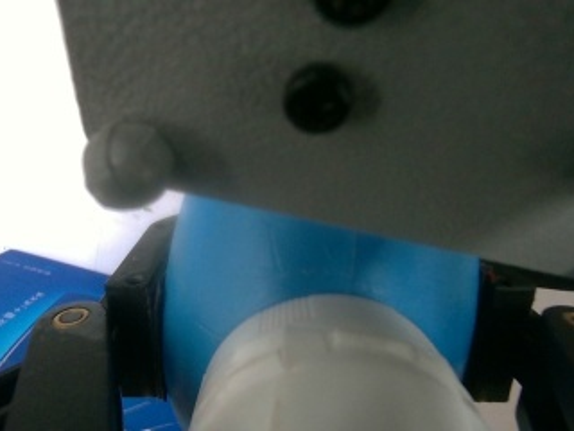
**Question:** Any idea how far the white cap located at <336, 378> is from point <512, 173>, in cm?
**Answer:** about 3.3 centimeters

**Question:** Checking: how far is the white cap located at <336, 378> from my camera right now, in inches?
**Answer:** about 2.0 inches

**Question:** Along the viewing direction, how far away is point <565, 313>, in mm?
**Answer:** about 74 millimeters

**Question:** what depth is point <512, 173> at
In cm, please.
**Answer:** about 4.8 centimeters

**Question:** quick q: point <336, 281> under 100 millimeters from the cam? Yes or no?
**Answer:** yes

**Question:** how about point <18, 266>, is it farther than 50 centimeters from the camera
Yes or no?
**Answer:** no

